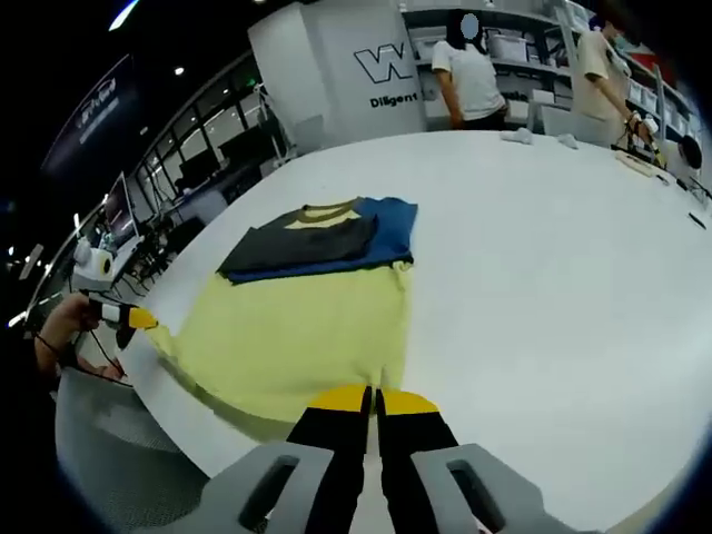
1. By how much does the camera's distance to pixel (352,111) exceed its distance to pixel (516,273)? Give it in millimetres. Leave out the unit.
1934
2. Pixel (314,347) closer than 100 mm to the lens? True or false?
False.
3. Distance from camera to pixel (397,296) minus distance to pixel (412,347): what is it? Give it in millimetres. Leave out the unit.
43
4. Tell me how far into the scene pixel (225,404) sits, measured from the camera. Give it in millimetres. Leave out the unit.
183
